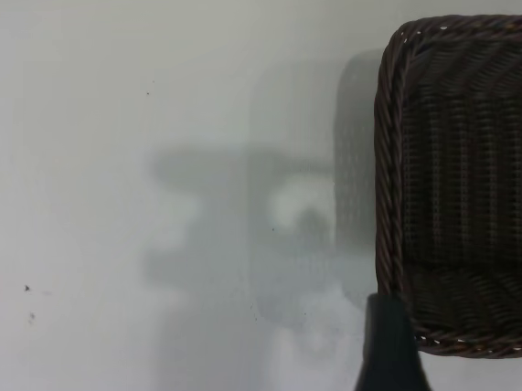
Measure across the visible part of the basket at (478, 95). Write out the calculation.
Real size ≈ 20.0 cm
Edge pixels: (476, 16), (476, 357)
Size in the image = 357 − 16 = 341 px
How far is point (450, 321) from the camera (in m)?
0.345
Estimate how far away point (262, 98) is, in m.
0.422
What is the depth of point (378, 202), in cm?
33.8
